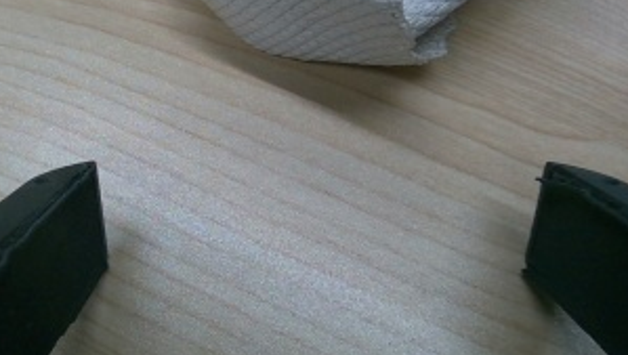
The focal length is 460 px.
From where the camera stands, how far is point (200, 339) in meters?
0.090

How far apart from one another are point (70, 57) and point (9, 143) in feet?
0.090

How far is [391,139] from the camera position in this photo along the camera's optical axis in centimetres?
11.0

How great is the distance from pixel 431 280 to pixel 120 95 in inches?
3.34

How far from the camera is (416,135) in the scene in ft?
0.365

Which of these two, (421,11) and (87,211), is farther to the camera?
(421,11)

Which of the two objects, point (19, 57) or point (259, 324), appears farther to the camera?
point (19, 57)

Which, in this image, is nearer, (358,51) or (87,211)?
(87,211)

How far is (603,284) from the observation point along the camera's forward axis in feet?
0.247

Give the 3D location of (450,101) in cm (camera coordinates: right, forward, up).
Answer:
(3.4, 11.6, 1.9)

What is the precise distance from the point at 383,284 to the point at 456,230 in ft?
0.068

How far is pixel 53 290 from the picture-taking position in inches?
2.61

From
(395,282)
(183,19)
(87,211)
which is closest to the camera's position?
(87,211)

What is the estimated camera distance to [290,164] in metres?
0.106

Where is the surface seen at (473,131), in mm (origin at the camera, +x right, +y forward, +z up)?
(38, 113, 11)

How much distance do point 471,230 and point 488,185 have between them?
12 millimetres

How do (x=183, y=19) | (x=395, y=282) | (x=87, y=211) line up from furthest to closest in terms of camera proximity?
(x=183, y=19)
(x=395, y=282)
(x=87, y=211)

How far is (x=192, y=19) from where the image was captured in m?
0.122

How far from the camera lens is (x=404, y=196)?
4.12 inches

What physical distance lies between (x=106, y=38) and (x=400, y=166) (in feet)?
0.277

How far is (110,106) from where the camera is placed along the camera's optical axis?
10.9 centimetres

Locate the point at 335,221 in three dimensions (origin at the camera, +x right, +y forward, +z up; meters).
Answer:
(0.004, 0.101, -0.010)
